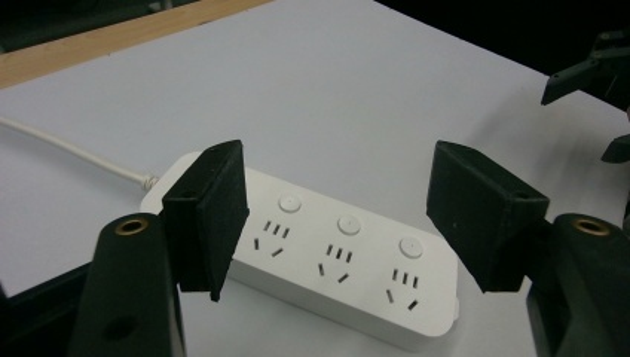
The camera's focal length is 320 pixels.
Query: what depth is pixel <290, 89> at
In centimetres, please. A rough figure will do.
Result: Maybe 35 cm.
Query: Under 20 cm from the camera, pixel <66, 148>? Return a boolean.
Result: False
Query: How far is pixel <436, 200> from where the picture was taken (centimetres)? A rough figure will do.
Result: 10 cm or so.
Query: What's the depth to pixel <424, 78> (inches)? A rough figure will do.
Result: Somewhere near 16 in.
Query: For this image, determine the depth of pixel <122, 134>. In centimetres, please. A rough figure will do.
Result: Roughly 28 cm.
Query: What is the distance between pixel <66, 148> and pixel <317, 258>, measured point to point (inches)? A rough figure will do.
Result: Best guess: 8 in.
